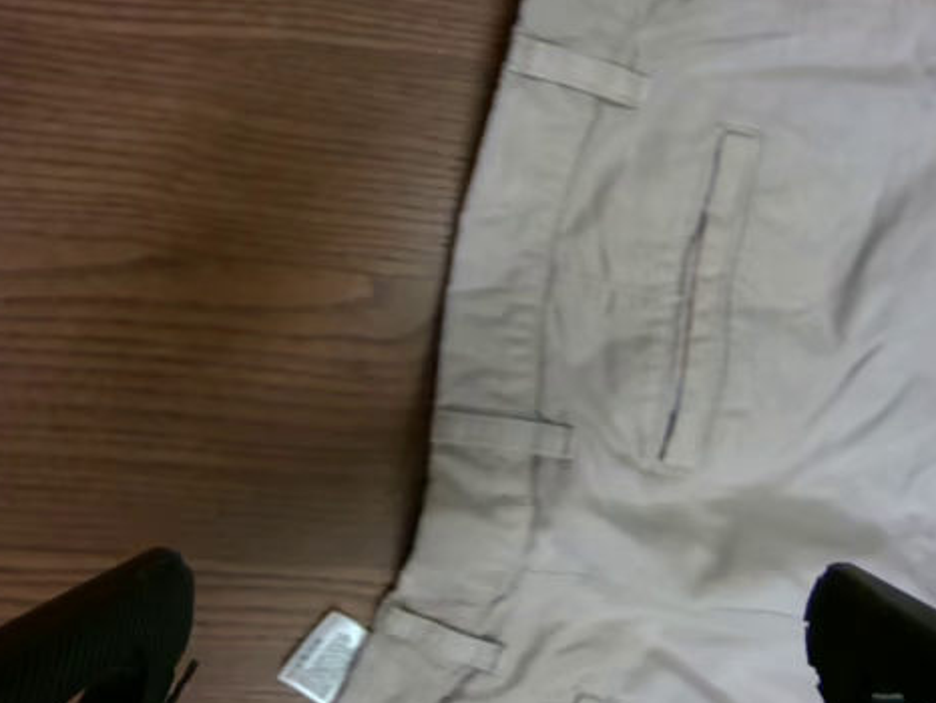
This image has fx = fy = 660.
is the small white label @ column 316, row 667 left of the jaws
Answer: yes
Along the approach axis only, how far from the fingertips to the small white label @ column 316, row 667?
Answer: Approx. 12.0 cm.
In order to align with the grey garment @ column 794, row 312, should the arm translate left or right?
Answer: Right!
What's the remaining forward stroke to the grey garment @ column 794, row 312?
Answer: Approx. 19.9 cm.
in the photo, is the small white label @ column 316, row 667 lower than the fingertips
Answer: Yes.
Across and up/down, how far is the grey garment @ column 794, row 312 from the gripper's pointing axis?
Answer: 13.0 cm right / 3.9 cm down.
